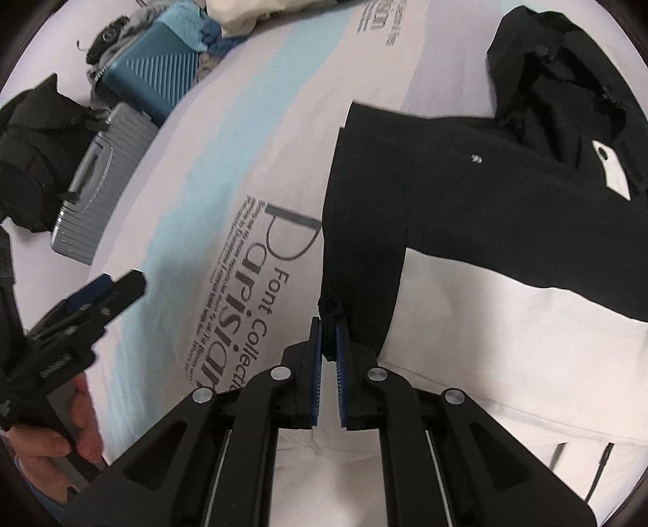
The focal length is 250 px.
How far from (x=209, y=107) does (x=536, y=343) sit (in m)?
0.55

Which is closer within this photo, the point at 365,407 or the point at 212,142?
the point at 365,407

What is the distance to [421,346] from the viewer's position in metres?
0.14

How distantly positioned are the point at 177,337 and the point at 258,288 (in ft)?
0.40

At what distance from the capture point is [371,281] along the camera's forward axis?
142 millimetres

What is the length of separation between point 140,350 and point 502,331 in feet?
1.25

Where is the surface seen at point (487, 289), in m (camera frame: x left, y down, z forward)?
(-0.094, 0.015, 0.130)

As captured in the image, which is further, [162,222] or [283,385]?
[162,222]

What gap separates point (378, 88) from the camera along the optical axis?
23.5cm

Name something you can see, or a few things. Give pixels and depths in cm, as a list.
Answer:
- jacket (486, 211): 13.3 cm

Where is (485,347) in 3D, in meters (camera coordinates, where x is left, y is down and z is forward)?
(-0.096, 0.051, 0.128)

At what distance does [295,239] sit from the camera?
8.38 inches

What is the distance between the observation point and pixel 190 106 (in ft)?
1.31

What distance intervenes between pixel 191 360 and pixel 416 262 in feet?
0.75

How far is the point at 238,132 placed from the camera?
0.29 metres

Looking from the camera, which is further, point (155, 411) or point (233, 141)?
point (233, 141)

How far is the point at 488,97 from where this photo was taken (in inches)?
7.30

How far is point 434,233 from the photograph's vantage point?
14.1 cm
